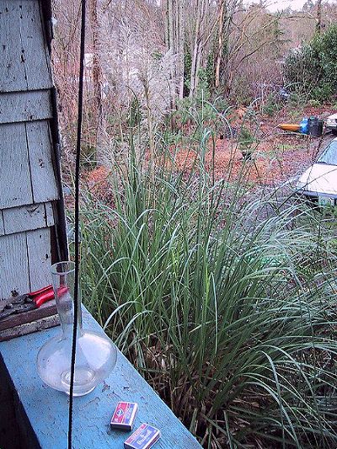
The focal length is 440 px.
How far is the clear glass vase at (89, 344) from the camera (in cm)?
81.6
